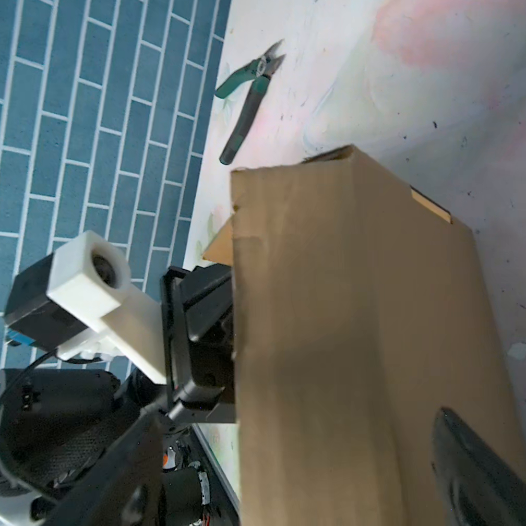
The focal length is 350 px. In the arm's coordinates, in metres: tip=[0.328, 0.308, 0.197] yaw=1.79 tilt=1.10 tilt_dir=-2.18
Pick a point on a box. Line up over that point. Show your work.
Box: at (369, 339)
Going straight down, the gripper lands at: (333, 416)
Offset right in the image: about 0.007 m
Offset up in the image: about 0.020 m
Image right, in the arm's axes = (cos(yaw), sin(yaw)) = (cos(1.79), sin(1.79)) = (-0.217, 0.976)
Image up, in the arm's axes = (-sin(yaw), cos(yaw)) = (-0.976, -0.217)
Move = offset right * image right + offset up * image up = 0.007 * (-0.217, 0.976) + 0.020 * (-0.976, -0.217) = (-0.021, 0.002) m
Target = tip + move = (0.328, 0.308) + (-0.021, 0.002) = (0.307, 0.310) m
Length of the move = sqrt((-0.021)^2 + 0.002^2) = 0.021 m
Lined up before moving (within 0.02 m)? 0.021 >= 0.02, so no
